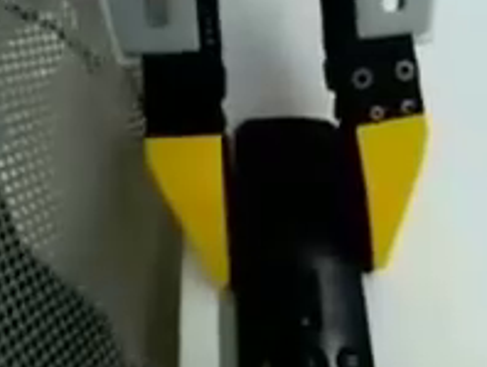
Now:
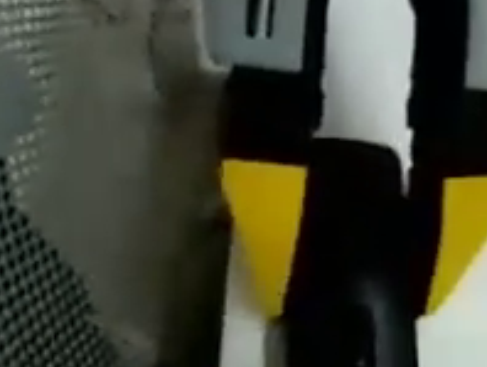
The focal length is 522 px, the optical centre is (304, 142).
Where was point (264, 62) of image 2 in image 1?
[167, 48]
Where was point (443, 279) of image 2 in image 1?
[381, 230]
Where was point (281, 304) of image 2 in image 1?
[227, 273]
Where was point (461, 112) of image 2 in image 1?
[358, 61]
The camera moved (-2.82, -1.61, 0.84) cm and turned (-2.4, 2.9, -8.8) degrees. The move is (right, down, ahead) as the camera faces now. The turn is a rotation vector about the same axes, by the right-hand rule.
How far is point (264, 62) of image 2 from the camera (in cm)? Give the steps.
Same point in image 1: (167, 48)
Lens distortion: too large to triangulate
Depth by eye ~ 11.7 cm
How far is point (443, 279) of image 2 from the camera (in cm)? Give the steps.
Same point in image 1: (381, 230)
Lens distortion: too large to triangulate
Depth by eye ~ 13.7 cm
